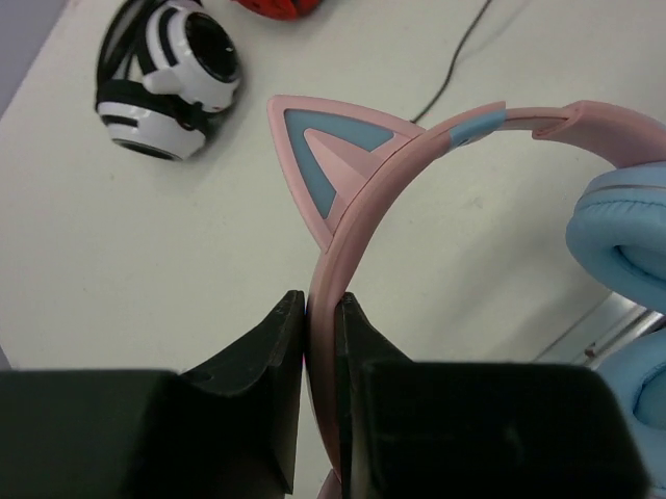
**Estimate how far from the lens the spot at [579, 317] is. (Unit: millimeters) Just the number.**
297

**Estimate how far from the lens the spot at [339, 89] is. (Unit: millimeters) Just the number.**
377

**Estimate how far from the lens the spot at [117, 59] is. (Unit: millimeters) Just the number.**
410

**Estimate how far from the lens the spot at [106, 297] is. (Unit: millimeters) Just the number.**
482

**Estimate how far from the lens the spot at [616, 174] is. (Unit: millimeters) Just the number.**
160

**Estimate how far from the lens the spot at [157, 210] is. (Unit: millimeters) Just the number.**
457

